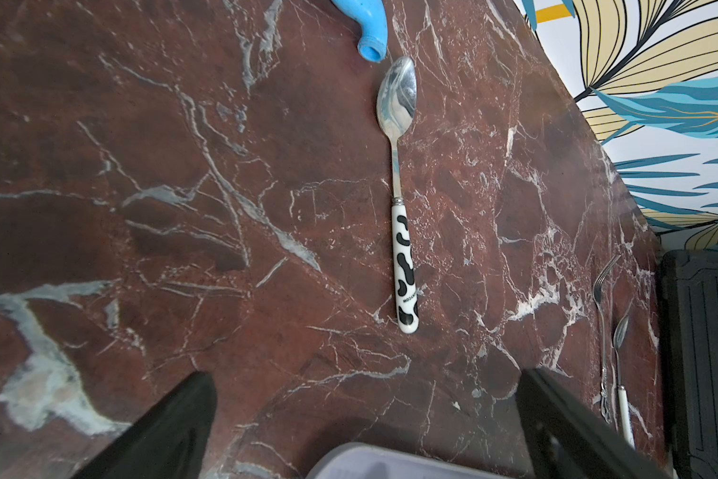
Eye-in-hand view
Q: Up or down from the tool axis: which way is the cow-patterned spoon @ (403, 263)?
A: down
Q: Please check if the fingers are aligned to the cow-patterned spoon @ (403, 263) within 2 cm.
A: no
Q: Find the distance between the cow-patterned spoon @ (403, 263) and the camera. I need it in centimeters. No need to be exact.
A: 22
